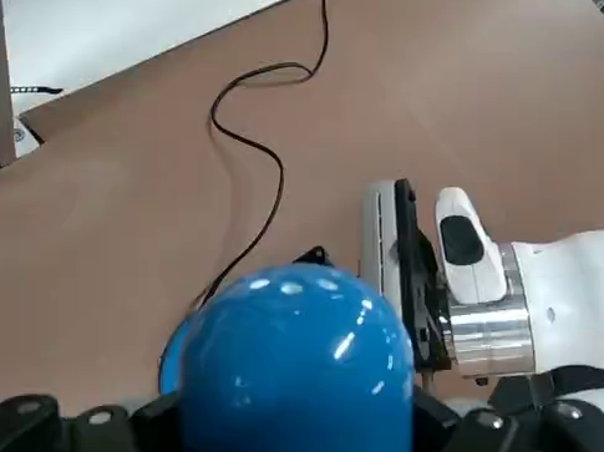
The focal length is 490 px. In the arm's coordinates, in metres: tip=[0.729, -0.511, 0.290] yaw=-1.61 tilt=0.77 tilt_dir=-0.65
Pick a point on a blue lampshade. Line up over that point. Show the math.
Blue lampshade: pixel (293, 379)
Spot straight below the gripper: (313, 360)
Gap right in the picture ≈ -0.026 m
Gap up in the picture ≈ -0.012 m
Picture right, in the arm's axes = (cos(yaw), sin(yaw)) = (cos(-1.61), sin(-1.61)) = (-0.039, -0.999)
Picture up, in the arm's axes = (-sin(yaw), cos(yaw)) = (0.999, -0.039)
Move = gap right × picture right + gap up × picture up = -0.026 × (-0.039, -0.999) + (-0.012) × (0.999, -0.039) = (-0.011, 0.026) m
Goal = tip + move = (0.729, -0.511) + (-0.011, 0.026) = (0.718, -0.485) m
Length of the move = √((-0.011)² + 0.026²) = 0.028 m
Lined up before moving (within 0.02 m)? 0.028 ≥ 0.02, so no
